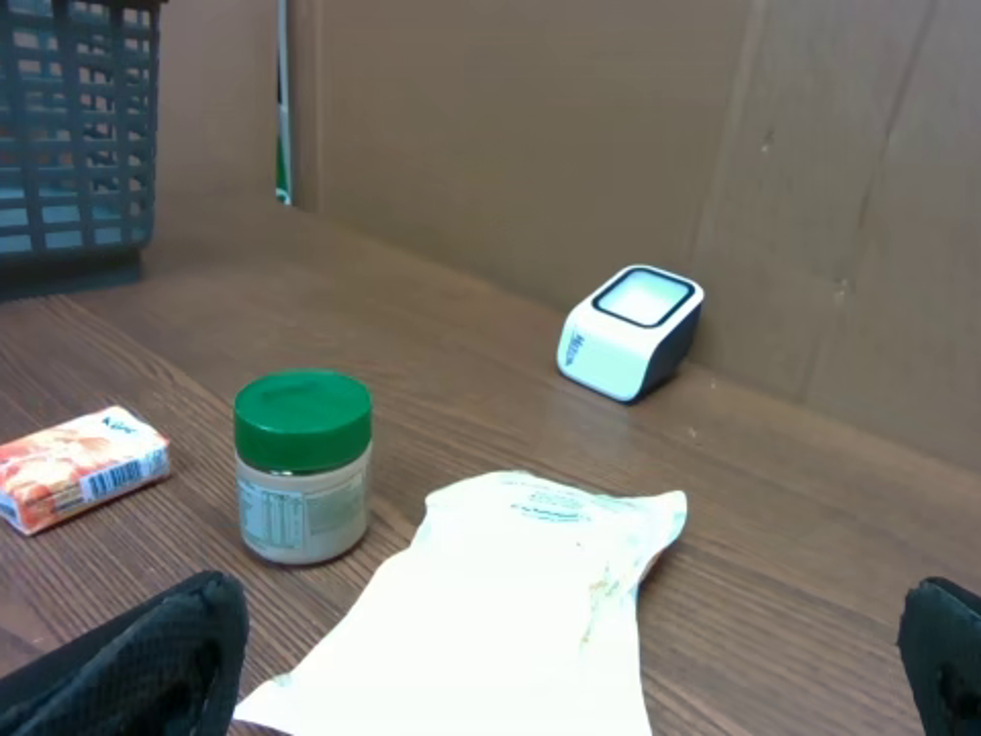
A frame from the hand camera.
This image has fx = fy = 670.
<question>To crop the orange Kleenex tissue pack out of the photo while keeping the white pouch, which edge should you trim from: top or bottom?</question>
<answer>top</answer>
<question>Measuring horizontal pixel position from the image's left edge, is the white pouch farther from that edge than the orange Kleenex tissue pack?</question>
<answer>yes</answer>
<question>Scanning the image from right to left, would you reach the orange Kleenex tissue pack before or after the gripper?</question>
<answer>after</answer>
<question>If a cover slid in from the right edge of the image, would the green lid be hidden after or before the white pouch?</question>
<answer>after</answer>
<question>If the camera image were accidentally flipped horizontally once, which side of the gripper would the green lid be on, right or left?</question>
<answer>right</answer>
